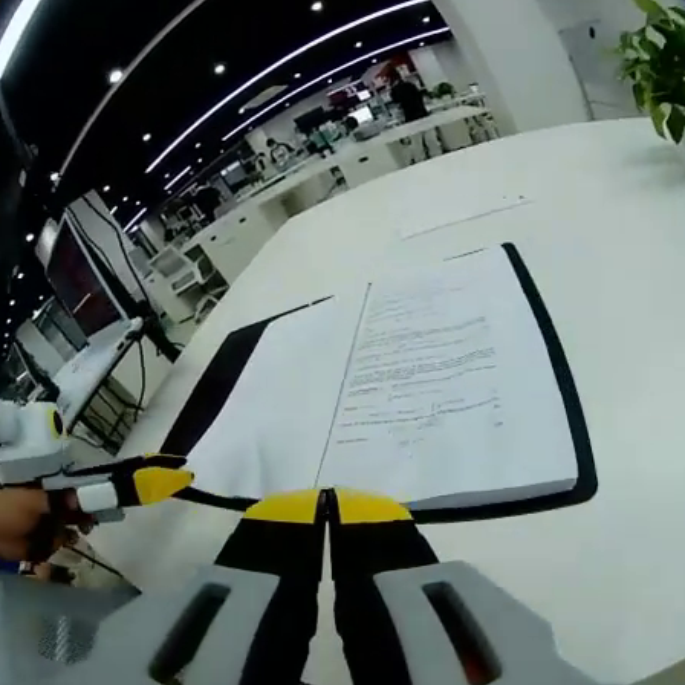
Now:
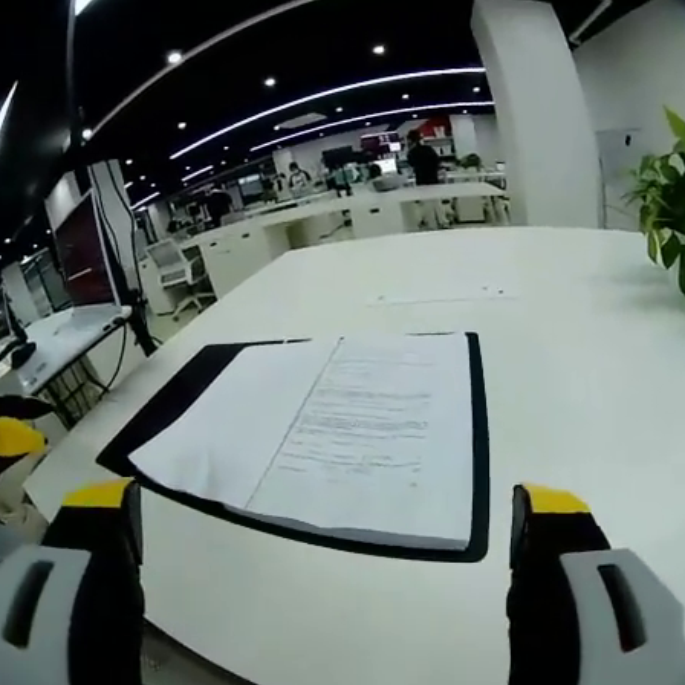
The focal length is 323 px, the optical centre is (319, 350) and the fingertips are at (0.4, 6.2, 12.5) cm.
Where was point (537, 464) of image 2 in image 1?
[621, 366]
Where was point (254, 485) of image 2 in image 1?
[315, 470]
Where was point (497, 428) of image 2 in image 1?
[568, 337]
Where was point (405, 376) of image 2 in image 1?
[453, 304]
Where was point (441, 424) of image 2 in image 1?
[508, 346]
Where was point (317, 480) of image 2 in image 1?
[386, 447]
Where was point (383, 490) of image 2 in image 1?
[464, 439]
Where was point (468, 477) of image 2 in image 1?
[557, 399]
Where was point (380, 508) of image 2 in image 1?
[468, 462]
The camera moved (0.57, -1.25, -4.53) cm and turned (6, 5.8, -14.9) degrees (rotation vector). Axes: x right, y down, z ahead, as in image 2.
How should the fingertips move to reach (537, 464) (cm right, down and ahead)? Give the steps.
Same point in image 1: (621, 366)
Lens distortion: too large to triangulate
Estimated depth ≈ 22.0 cm
Right of the camera ≈ 18.8 cm
Down from the camera ≈ 9.8 cm
From the fingertips = (right, down, depth) - fingertips = (18.8, 9.8, 22.0) - (0.4, 6.2, 12.5) = (18.4, 3.6, 9.5) cm
Would the fingertips close on that exact spot? no
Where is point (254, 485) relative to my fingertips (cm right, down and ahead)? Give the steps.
Same point in image 1: (315, 470)
Lens distortion: too large to triangulate
Estimated depth ≈ 27.7 cm
Right of the camera ≈ -6.1 cm
Down from the camera ≈ 12.5 cm
From the fingertips = (right, down, depth) - fingertips = (-6.1, 12.5, 27.7) - (0.4, 6.2, 12.5) = (-6.5, 6.3, 15.2) cm
Would the fingertips close on that exact spot? no
